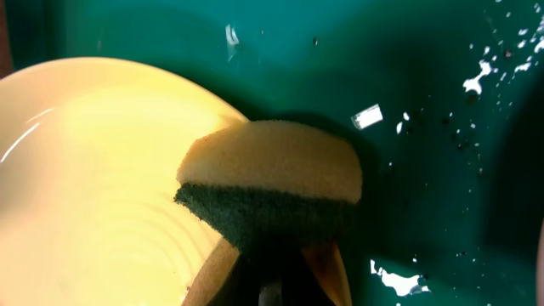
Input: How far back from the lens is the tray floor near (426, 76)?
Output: It's 0.080m away.
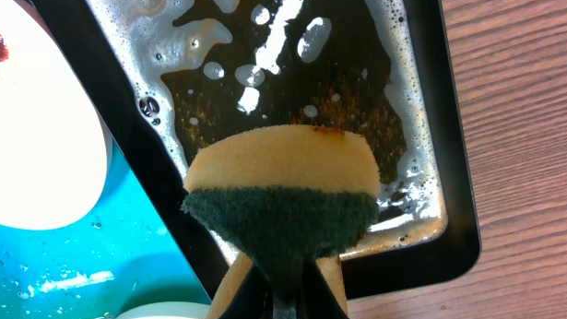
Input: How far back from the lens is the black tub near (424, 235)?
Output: It's 0.218m away.
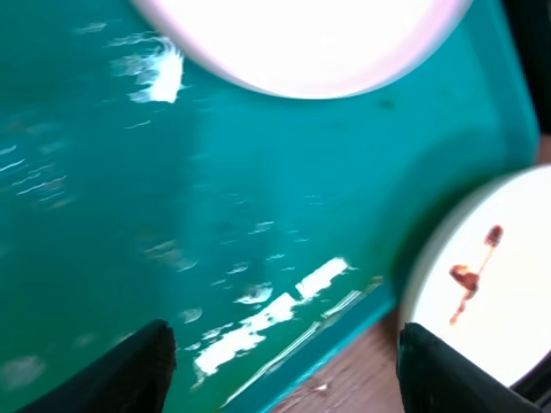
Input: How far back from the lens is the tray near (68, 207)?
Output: It's 0.181m away.
